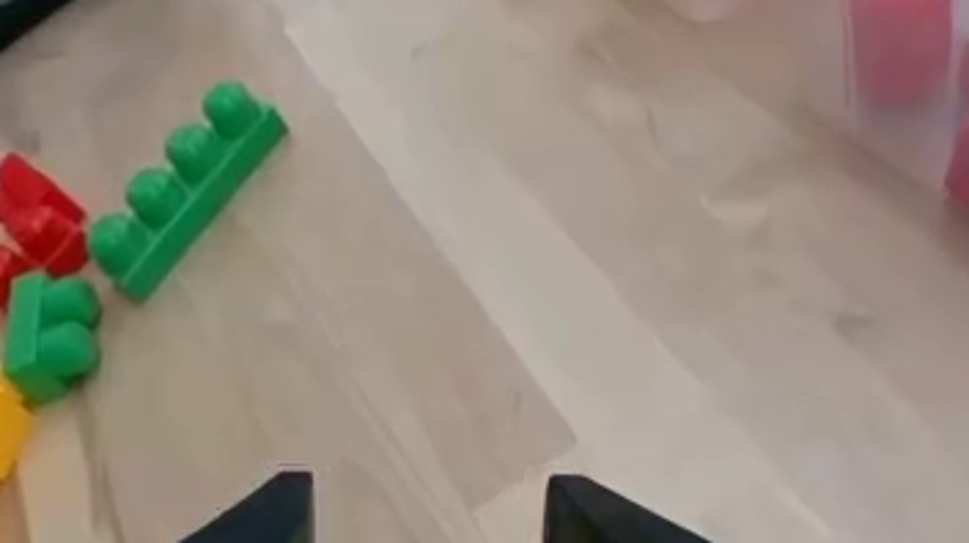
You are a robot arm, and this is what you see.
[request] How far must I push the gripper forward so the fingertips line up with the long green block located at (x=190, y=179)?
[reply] 37.6 centimetres
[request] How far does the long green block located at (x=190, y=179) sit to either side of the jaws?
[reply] left by 9.8 centimetres
